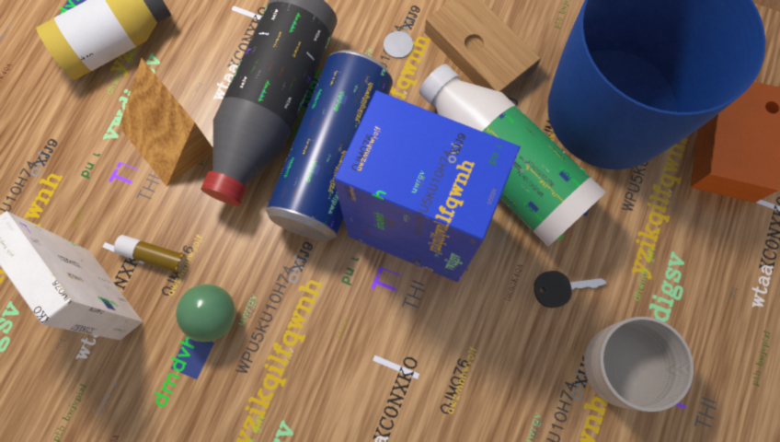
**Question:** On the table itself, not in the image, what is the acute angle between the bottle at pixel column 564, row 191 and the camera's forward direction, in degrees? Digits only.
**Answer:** 42

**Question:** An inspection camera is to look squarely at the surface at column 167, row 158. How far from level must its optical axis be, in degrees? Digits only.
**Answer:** 41

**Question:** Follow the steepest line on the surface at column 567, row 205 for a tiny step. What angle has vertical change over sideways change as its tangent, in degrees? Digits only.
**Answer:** 18

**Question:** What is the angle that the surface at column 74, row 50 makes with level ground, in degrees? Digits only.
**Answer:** 48

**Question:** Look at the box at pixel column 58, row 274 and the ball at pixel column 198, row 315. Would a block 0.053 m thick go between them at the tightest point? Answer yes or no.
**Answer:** no

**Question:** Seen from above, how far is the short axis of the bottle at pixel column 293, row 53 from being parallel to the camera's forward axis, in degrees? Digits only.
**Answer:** 70

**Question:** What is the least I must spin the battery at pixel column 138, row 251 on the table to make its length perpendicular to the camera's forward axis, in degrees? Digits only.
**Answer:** 17

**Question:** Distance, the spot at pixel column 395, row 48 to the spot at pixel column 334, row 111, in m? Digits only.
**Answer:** 0.105

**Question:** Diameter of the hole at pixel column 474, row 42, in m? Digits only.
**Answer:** 0.015

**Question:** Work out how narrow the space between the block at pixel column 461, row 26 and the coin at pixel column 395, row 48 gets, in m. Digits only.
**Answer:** 0.012

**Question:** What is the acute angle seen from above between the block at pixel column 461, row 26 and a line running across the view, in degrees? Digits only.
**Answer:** 50

